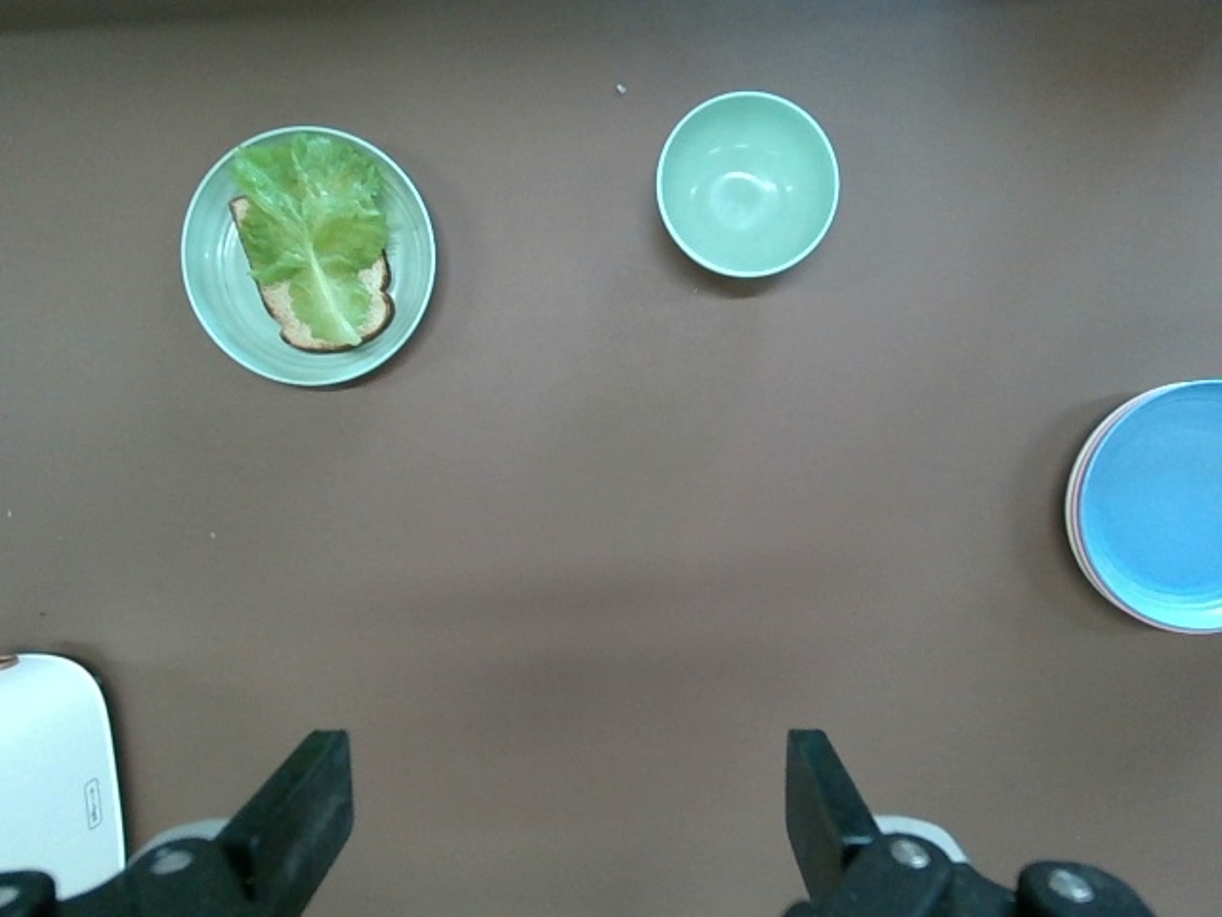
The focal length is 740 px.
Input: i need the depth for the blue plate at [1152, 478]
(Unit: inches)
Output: around 23.1 inches
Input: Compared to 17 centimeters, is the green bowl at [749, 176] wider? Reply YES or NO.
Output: NO
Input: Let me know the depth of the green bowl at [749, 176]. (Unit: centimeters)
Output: around 58.1 centimeters
